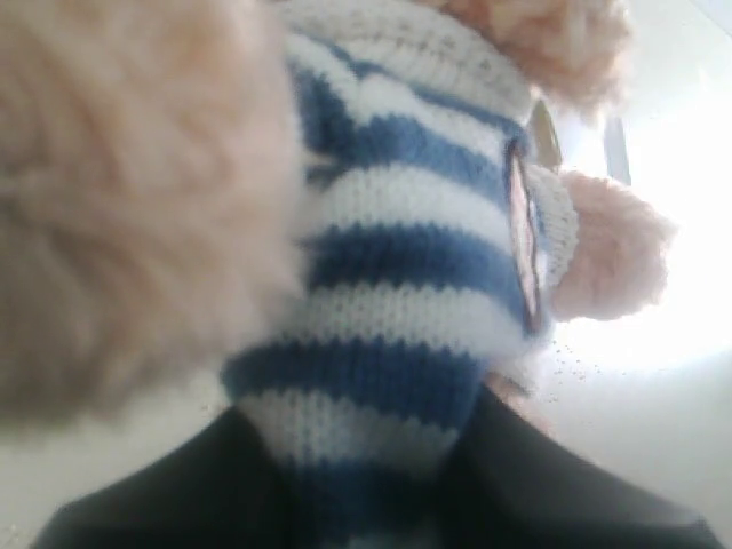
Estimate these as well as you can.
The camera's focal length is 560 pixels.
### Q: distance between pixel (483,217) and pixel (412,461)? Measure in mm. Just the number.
41

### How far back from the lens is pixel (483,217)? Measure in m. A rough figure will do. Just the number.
0.10

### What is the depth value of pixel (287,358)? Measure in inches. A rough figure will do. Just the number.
3

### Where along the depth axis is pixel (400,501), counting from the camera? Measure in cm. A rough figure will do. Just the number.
9

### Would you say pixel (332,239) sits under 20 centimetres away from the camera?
Yep.

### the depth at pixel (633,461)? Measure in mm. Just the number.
477

